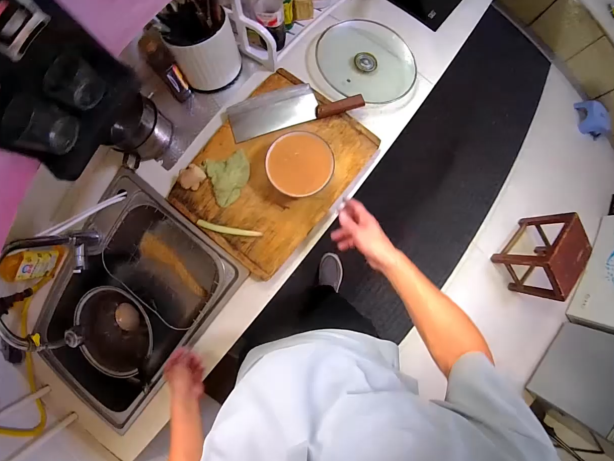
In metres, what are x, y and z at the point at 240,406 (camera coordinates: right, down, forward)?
(-0.085, 0.236, 0.360)

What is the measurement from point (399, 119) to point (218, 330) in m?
0.696

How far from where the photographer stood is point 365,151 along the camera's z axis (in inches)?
27.61

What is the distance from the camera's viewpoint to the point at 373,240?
1.778 ft

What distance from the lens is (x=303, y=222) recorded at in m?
0.679

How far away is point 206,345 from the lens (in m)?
0.677

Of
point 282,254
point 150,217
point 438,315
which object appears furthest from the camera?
point 150,217

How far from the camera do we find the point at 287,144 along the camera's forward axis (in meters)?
0.639

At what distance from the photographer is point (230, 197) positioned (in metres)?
0.662

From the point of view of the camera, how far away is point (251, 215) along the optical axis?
2.240ft

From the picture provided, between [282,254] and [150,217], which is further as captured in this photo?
[150,217]

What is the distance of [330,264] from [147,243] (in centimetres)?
90.9

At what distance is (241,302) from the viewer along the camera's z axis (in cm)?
69.5

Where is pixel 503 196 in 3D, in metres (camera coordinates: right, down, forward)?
(1.131, -0.208, 1.504)

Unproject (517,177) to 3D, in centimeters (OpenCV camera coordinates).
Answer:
(124.6, -32.5, 149.2)

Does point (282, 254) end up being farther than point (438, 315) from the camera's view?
Yes

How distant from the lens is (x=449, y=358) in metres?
0.423

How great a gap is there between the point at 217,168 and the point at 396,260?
430 millimetres

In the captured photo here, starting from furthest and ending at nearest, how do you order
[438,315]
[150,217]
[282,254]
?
[150,217] > [282,254] > [438,315]

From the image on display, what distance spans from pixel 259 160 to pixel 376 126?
0.303m

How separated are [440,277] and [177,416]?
1.429 m

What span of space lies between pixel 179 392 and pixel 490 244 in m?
1.647
